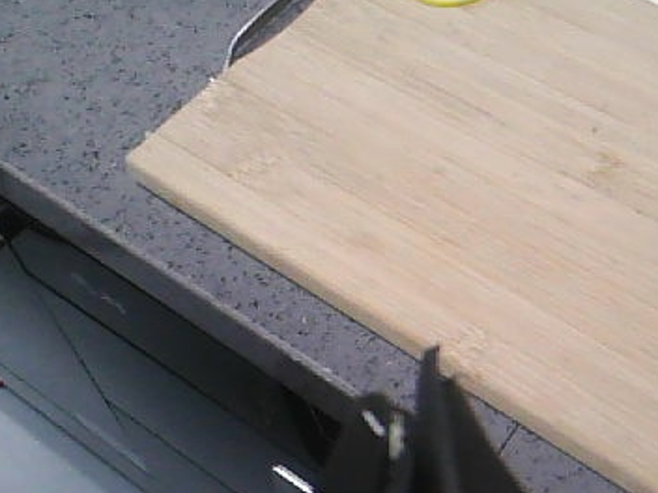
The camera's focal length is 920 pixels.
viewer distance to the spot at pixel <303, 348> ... 38.9 centimeters.
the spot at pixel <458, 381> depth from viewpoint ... 36.6 centimeters.
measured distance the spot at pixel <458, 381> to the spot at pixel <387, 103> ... 14.7 centimeters.
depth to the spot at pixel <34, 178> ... 45.2 centimeters.
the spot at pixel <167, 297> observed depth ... 42.9 centimeters.
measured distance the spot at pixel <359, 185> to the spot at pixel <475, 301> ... 7.9 centimeters.
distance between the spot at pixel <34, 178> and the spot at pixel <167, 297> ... 9.0 centimeters.
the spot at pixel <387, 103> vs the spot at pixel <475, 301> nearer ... The spot at pixel <475, 301>.
